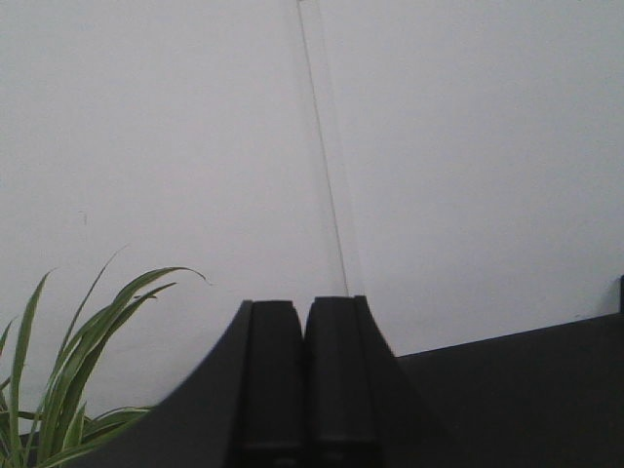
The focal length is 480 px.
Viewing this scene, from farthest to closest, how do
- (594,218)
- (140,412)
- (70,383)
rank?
1. (594,218)
2. (140,412)
3. (70,383)

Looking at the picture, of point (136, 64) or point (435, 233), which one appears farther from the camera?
point (435, 233)

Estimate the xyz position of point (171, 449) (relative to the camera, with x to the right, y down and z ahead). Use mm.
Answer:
(-18, 32, 65)

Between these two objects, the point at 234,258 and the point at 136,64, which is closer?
the point at 136,64

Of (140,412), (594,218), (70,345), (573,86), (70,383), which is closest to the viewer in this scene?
(70,383)

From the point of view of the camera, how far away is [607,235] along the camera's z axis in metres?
0.780

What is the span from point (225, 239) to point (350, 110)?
10.54 inches

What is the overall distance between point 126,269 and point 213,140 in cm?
23.7

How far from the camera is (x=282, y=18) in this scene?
2.179 feet

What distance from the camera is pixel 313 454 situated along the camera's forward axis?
7.3 centimetres

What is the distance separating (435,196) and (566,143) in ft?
0.699

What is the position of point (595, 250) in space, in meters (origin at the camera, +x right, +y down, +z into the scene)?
(0.474, 0.060, 0.785)

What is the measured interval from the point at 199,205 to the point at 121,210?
0.371 feet

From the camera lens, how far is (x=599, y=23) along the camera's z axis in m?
0.698

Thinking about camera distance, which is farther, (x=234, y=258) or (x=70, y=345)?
(x=234, y=258)

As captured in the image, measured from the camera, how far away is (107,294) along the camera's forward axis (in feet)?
2.422

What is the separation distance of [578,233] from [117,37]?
753 millimetres

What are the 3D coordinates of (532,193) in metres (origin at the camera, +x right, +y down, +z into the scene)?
(0.358, -0.030, 0.752)

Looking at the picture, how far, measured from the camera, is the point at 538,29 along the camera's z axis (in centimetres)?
69.3

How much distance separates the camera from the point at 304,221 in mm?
734

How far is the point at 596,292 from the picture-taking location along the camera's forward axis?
2.639ft

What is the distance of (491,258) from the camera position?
2.541 ft

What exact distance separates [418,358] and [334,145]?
0.375 meters
